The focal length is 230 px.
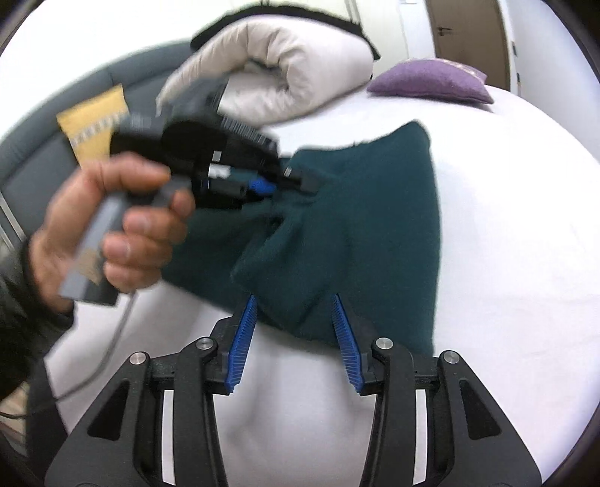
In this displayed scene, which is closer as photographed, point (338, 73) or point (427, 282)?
point (427, 282)

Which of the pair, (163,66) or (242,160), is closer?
(242,160)

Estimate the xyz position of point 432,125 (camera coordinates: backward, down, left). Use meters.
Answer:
(-0.375, -0.245, -0.285)

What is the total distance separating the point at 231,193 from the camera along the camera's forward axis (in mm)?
229

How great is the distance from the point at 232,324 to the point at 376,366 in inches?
2.36

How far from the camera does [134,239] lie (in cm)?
13.3

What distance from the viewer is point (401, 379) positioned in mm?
59

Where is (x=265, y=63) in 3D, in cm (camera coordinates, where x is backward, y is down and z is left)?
(-52.2, -52.0, 8.3)

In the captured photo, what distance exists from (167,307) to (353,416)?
21.2 centimetres

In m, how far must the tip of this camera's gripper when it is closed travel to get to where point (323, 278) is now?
0.05

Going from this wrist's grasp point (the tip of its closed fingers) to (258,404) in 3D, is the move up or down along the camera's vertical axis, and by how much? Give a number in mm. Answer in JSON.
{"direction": "down", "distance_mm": 84}

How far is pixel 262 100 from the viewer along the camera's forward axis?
1.804ft

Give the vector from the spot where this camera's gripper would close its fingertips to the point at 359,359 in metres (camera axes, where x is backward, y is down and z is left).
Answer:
(0.056, 0.004, -0.022)

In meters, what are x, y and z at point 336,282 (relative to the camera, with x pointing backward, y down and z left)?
(-0.166, 0.028, -0.030)

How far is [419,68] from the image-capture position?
479 mm

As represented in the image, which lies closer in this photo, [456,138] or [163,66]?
[456,138]

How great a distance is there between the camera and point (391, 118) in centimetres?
43.5

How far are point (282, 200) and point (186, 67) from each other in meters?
0.80

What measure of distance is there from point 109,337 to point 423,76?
0.90 m

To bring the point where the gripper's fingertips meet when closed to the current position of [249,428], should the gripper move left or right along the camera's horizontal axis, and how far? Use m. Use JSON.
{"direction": "left", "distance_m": 0.034}

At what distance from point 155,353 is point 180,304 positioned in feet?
0.20

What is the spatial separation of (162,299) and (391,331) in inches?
9.38

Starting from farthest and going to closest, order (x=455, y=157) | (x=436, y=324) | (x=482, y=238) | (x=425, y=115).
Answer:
(x=425, y=115) > (x=455, y=157) > (x=482, y=238) > (x=436, y=324)

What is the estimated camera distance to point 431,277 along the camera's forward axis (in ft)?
0.47

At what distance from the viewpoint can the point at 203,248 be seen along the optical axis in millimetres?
248

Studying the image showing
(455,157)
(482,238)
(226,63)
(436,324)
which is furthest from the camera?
(226,63)

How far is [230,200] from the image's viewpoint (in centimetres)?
23.3
